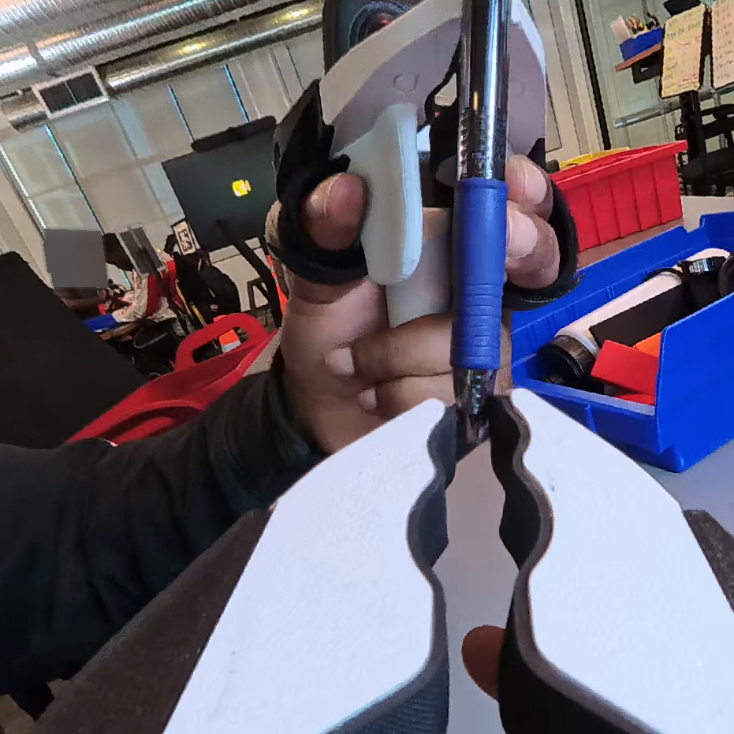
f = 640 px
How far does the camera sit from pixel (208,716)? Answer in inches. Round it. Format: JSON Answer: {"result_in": 3}
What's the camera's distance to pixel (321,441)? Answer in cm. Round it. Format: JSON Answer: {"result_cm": 28}
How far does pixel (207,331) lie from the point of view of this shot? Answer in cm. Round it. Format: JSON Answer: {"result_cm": 132}
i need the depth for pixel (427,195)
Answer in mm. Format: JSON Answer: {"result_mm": 238}
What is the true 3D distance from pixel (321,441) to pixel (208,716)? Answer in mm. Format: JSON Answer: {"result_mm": 218}
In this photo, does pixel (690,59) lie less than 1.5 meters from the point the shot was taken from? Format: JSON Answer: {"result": false}
